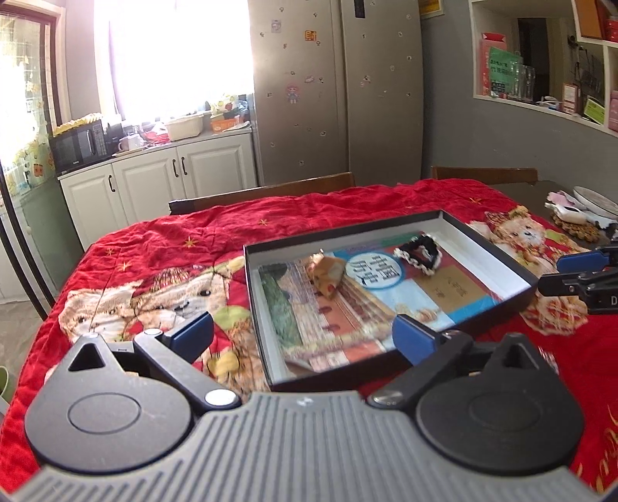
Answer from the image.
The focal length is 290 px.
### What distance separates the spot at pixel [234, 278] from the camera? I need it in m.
0.38

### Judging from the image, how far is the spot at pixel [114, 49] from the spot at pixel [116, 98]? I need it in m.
0.41

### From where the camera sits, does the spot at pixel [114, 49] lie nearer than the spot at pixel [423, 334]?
No

